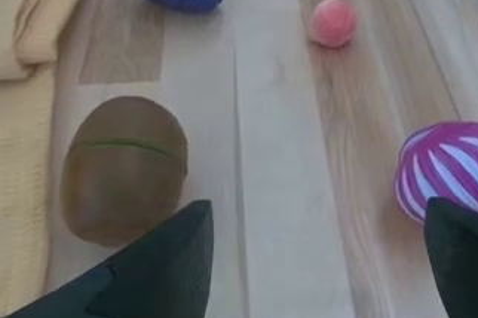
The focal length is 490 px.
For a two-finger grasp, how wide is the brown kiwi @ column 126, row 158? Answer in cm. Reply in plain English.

The brown kiwi @ column 126, row 158 measures 4.9 centimetres across.

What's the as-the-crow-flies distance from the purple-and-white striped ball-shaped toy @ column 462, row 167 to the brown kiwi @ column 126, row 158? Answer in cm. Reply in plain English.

The Euclidean distance from the purple-and-white striped ball-shaped toy @ column 462, row 167 to the brown kiwi @ column 126, row 158 measures 13.3 centimetres.

